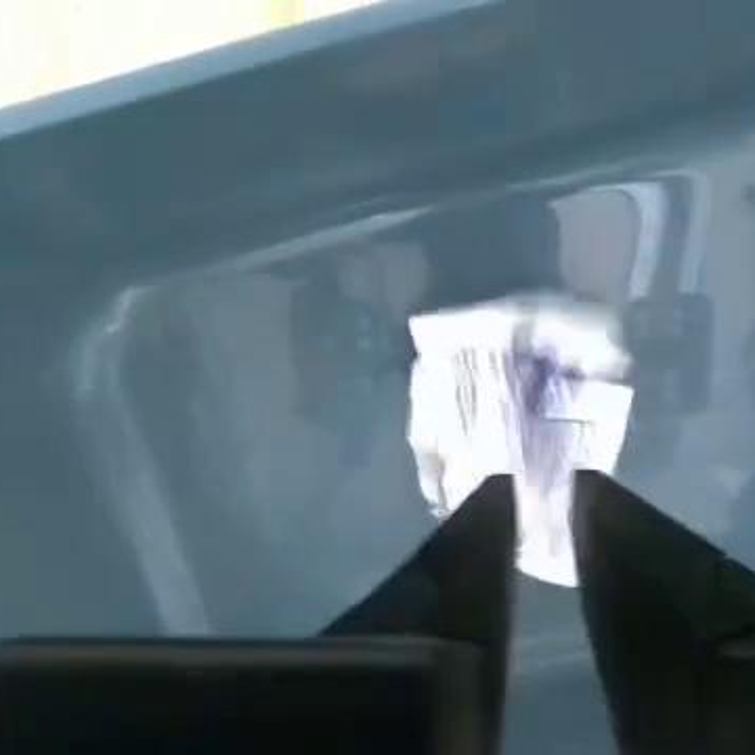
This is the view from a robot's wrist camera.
Prompt: the teal tray at 223,357 less than 7 inches from the end effector fingertips
True or false?
Response: True

